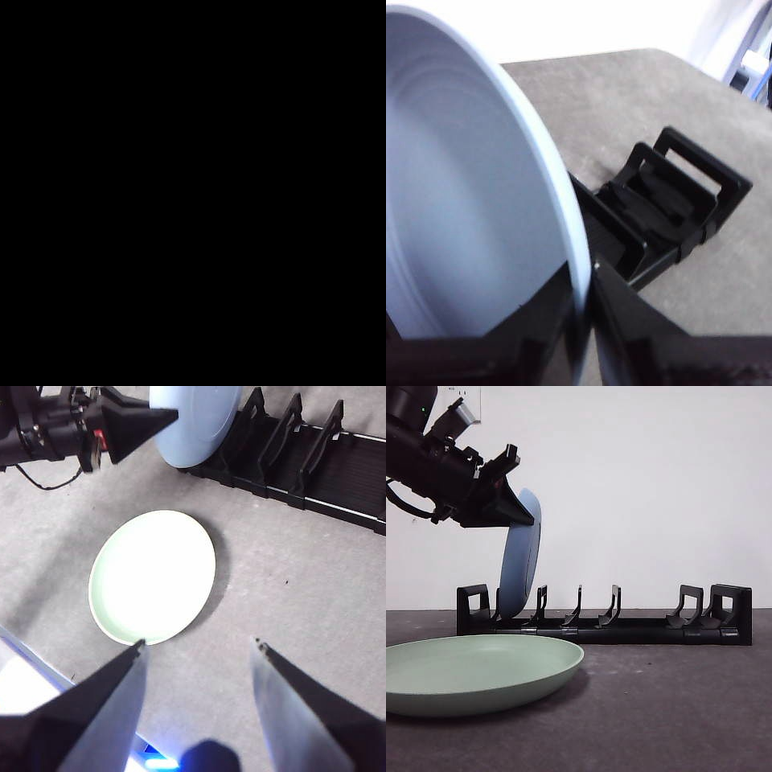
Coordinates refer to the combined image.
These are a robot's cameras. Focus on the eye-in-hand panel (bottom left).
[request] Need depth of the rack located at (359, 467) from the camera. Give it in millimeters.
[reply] 452 mm.
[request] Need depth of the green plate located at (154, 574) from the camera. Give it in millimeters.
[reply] 534 mm.
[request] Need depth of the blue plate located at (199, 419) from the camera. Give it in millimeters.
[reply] 406 mm.
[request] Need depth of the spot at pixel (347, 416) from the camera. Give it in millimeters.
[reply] 492 mm.
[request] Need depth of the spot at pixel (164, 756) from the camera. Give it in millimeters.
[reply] 444 mm.
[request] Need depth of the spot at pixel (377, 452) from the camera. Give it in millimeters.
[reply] 447 mm.
